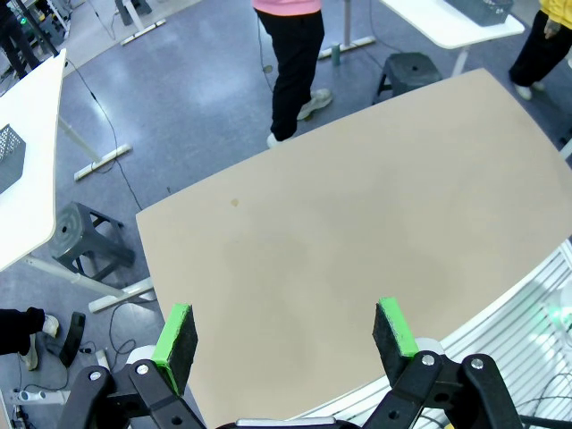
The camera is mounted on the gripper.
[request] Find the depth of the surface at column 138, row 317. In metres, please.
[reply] I'd estimate 1.59 m.
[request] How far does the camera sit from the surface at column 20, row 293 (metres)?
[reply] Roughly 1.71 m.
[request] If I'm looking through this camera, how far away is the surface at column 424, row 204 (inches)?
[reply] Depth: 28 in.
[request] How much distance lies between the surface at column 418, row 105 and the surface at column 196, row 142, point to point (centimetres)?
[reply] roughly 150 cm
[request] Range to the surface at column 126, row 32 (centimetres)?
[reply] I'd estimate 277 cm.
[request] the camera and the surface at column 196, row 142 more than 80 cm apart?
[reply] Yes.
